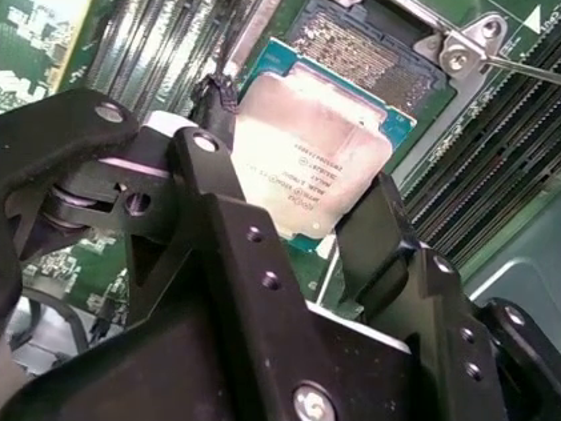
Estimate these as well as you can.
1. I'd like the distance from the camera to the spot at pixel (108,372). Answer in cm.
6.2
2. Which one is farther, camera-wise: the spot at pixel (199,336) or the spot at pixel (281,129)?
spot at pixel (281,129)
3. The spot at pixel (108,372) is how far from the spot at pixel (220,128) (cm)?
7.8
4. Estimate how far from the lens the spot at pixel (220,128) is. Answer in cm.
12.9
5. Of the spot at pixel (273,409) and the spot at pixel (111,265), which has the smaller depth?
spot at pixel (273,409)
